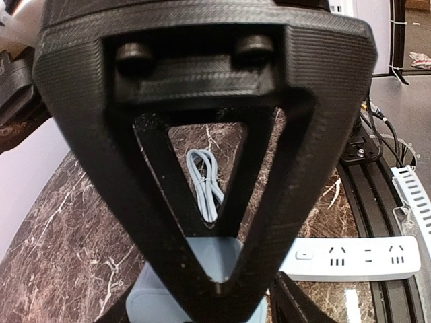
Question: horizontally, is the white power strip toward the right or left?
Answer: right

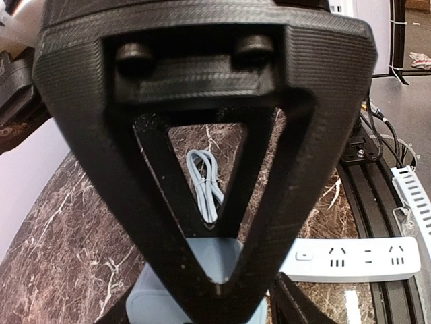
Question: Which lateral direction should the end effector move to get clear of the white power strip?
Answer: left

